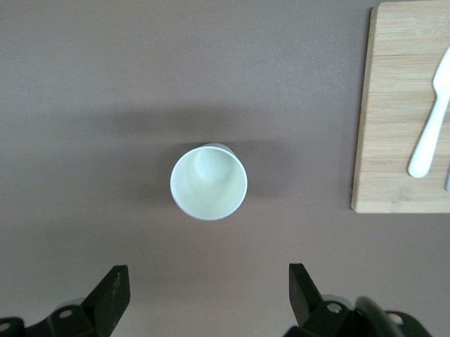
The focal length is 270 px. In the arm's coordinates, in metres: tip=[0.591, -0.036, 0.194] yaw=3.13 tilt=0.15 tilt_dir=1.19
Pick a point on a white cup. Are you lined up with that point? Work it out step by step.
White cup: pixel (208, 178)
Going straight down, the gripper lands at: (224, 180)
Gap right in the image ≈ -0.020 m
Gap up in the image ≈ 0.001 m
Image right, in the arm's axes = (cos(yaw), sin(yaw)) = (cos(3.13), sin(3.13)) = (-1.000, 0.012)
Image up, in the arm's axes = (-sin(yaw), cos(yaw)) = (-0.012, -1.000)
Move = gap right * image right + gap up * image up = -0.020 * (-1.000, 0.012) + 0.001 * (-0.012, -1.000) = (0.020, -0.001) m
New position = tip + move = (0.591, -0.036) + (0.020, -0.001) = (0.611, -0.037) m
Length of the move = sqrt(0.020^2 + (-0.001)^2) = 0.02002 m
Lined up (within 0.02 m)? 0.02002 >= 0.02, so no
